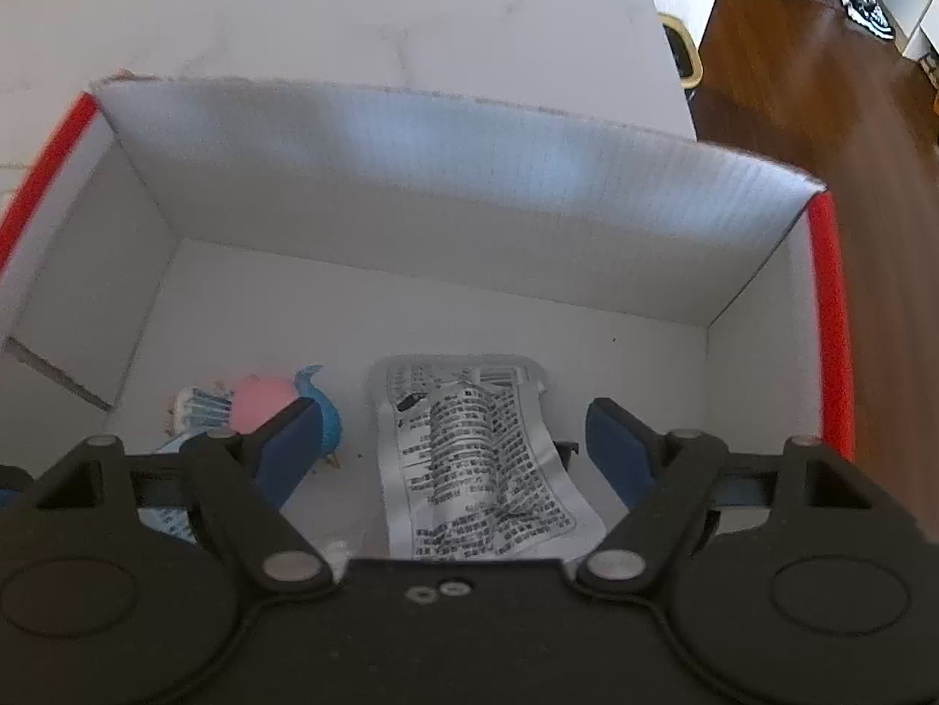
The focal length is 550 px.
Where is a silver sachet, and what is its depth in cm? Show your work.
Location: (468, 461)
Edges: (379, 470), (557, 448)
Size in pixels = √((557 - 379)² + (470 - 448)²) = 179 px
Actual size ≈ 5.9 cm
Distance = focal length × actual size / size in pixels = 550 × 5.9 / 179 = 18.1 cm
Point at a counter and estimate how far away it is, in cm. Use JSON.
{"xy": [320, 4], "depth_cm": 34.4}
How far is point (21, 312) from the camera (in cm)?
15.2
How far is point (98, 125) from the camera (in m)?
0.177
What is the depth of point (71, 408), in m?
0.185
